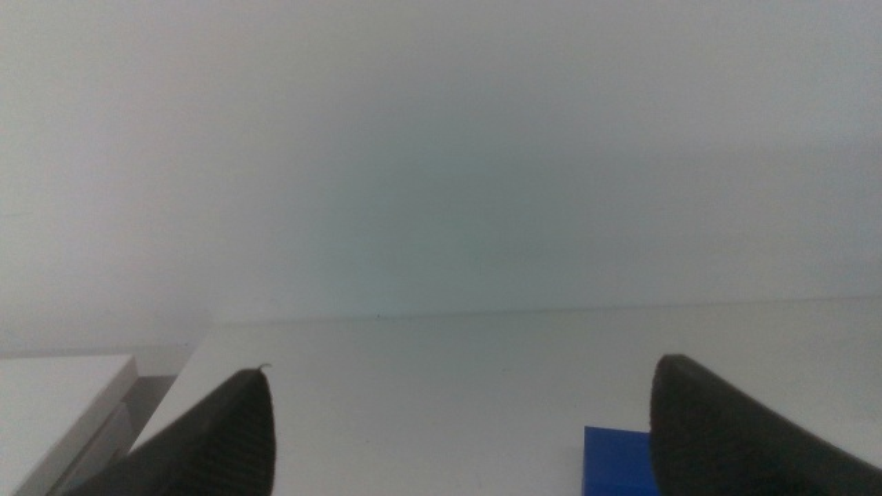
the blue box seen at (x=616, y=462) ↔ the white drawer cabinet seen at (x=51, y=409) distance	0.447 m
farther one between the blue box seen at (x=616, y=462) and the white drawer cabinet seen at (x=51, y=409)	the white drawer cabinet
